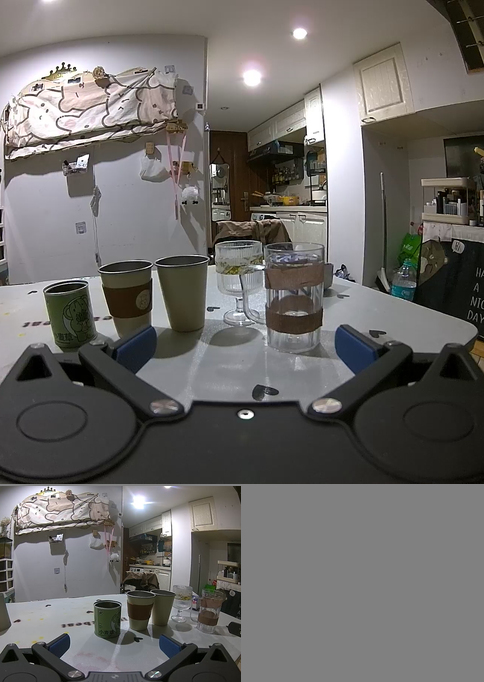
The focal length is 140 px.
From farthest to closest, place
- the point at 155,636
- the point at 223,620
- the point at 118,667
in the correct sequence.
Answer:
the point at 223,620
the point at 155,636
the point at 118,667

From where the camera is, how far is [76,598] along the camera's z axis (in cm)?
68.3

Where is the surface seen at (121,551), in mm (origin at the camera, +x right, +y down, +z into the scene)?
(17, -342, 1410)

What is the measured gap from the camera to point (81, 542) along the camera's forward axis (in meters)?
1.219

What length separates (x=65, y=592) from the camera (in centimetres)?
122.5

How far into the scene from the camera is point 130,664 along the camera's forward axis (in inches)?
8.76

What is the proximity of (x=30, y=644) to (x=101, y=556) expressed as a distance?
1.140 metres

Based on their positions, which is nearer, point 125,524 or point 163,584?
point 163,584

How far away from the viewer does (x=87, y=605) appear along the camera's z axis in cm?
57.8

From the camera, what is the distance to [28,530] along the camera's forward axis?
96.4 centimetres

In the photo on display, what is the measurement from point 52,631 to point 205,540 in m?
2.281

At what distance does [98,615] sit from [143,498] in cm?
201.4

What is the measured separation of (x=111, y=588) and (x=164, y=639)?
1273mm

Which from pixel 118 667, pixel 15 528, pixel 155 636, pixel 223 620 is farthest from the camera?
pixel 15 528

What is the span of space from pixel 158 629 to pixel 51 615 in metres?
0.374

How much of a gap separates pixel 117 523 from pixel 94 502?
329mm

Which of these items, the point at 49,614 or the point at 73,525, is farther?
the point at 73,525

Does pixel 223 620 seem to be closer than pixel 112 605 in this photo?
No

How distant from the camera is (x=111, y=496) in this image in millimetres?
1248

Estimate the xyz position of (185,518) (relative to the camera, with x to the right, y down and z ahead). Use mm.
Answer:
(959, -1007, 1685)

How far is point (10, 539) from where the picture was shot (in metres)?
0.880

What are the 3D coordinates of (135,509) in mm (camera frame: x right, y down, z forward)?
(285, -1359, 2178)

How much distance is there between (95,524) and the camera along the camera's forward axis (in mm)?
1211
